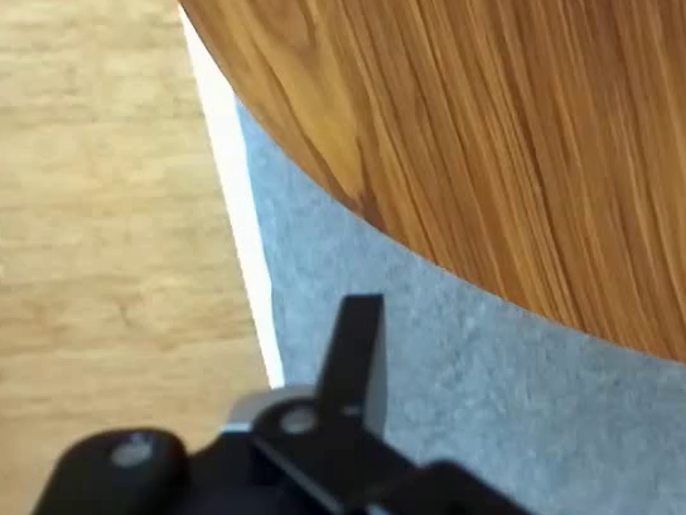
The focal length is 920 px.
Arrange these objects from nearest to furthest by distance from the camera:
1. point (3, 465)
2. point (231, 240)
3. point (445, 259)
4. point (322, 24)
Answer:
point (322, 24), point (445, 259), point (231, 240), point (3, 465)

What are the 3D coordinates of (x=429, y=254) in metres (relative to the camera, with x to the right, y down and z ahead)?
(0.045, -0.002, 0.472)

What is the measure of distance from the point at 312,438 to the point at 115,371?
165.0 centimetres

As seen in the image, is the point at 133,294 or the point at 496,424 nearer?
the point at 496,424

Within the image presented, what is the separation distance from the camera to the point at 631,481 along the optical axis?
118.1cm

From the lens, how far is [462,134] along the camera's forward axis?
17.21 inches

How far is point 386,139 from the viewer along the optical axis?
1.441 feet

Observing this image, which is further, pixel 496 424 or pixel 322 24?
pixel 496 424

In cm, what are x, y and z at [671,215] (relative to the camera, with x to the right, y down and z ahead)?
(16.8, -2.2, 45.7)

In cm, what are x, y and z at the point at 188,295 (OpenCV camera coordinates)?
(-25.8, 6.5, 162.2)

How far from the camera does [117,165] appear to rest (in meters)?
1.506

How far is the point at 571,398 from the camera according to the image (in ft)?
3.665

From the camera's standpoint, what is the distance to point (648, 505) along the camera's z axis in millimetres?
1200

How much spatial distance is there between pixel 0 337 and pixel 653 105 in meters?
1.458

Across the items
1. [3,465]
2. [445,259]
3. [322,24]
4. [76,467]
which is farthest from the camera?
[3,465]

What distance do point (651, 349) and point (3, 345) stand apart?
139.9 cm

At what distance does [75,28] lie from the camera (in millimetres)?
1398

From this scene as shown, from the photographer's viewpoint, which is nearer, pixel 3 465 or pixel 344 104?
pixel 344 104

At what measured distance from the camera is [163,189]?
60.04 inches

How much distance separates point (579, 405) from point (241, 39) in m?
0.828

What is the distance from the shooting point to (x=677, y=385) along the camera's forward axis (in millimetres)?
1094

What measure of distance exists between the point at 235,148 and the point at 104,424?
2.985 feet

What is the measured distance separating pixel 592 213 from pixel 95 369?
138.3 centimetres
